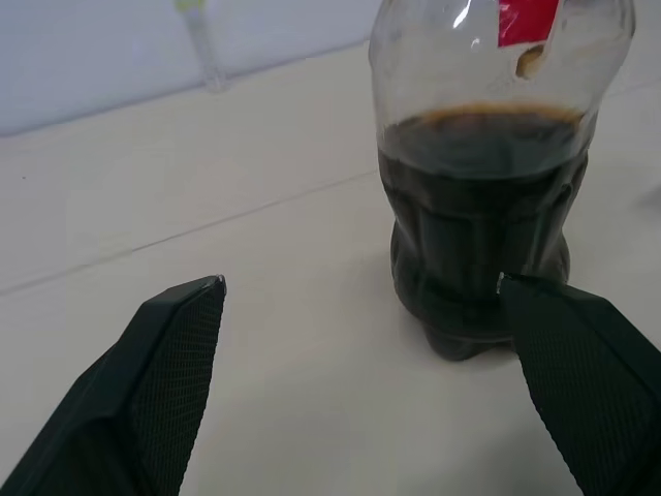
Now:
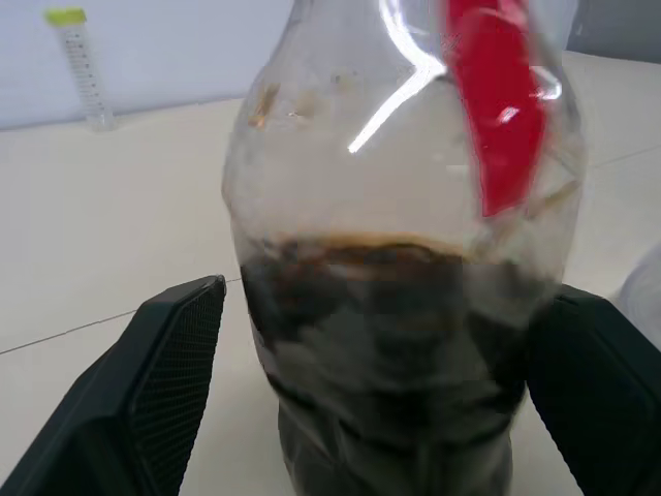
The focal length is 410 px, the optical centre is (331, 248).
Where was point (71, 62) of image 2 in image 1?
[193, 36]
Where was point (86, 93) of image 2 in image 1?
[205, 62]
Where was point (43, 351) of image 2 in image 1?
[216, 239]
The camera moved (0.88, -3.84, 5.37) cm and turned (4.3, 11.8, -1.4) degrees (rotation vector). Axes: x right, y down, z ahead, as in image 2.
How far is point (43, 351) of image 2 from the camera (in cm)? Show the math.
Match in image 1: (216, 239)
Lens distortion: small
Without the rotation = (216, 239) rotated by (-4.3, -11.8, 1.4) degrees = (118, 266)
Parallax in y = 266 - 351 = -85 px
Pixels from centre = 266 - 248 = 18 px
Depth = (focal length * move down - pixels from centre * move ahead) / parallax = (410 * (-3.84) - 18 * 5.37) / (-85) = (-1574.4 - 96.66) / (-85) = -1671.06 / (-85) = 19.7 cm
